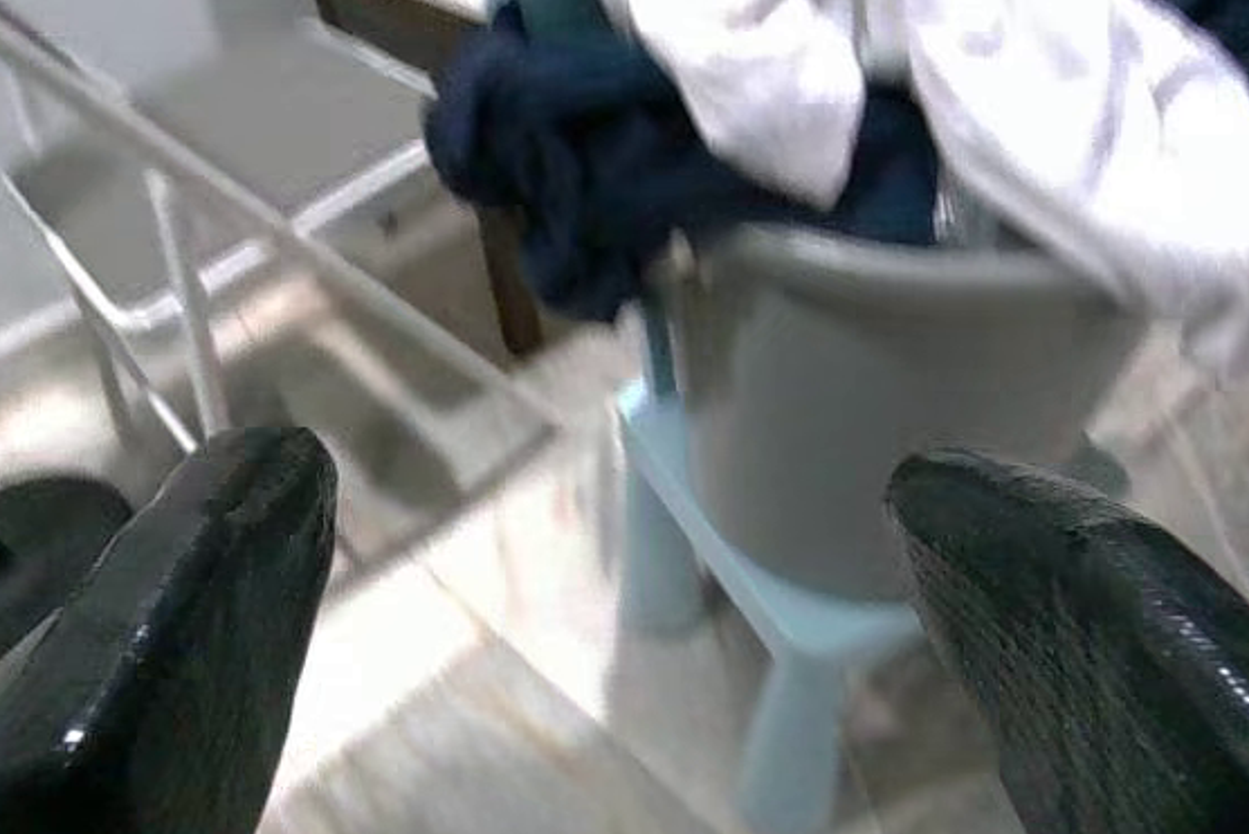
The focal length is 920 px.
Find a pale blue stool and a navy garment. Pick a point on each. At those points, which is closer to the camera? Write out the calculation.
Pale blue stool: at (821, 639), depth: about 64.5 cm
Navy garment: at (576, 133), depth: about 43.9 cm
Comparison: 43.9 < 64.5
Closer: navy garment
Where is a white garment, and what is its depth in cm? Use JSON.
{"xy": [1079, 106], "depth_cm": 37.2}
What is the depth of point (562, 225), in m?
0.459
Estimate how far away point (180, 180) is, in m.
0.693
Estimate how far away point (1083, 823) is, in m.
0.072
